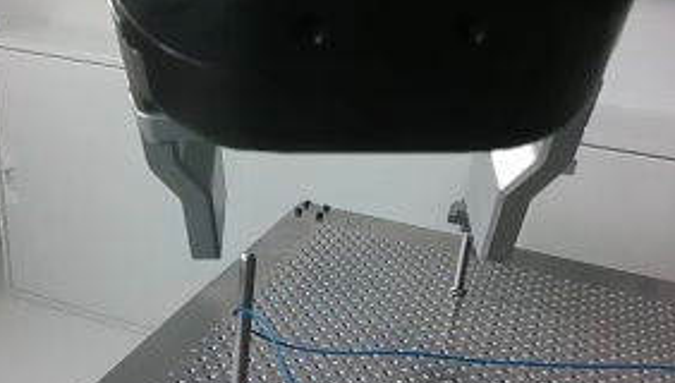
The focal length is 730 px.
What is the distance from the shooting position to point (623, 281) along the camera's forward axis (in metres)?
0.892

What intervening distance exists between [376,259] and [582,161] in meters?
0.614

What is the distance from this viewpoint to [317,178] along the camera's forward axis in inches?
60.21

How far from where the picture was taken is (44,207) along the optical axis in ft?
5.897

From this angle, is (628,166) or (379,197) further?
(379,197)

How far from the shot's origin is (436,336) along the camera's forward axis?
2.409 feet

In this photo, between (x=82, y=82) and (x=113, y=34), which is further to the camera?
(x=113, y=34)

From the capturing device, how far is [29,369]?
1.661m

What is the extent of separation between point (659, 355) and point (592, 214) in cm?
64.2

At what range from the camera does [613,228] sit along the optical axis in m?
1.356

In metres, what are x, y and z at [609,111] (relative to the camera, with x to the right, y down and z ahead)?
(0.546, -0.161, 1.509)

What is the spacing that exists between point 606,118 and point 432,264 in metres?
0.734

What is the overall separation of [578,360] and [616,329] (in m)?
0.089

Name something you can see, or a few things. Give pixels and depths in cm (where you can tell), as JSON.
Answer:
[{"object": "blue cable", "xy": [451, 360]}, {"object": "upright post", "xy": [242, 343], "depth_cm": 54.1}]

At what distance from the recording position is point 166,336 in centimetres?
68.3

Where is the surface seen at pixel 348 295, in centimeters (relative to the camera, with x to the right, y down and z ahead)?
(1.2, 11.4, 79.2)

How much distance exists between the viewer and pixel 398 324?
0.750 m

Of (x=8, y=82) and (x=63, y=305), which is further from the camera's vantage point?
(x=63, y=305)
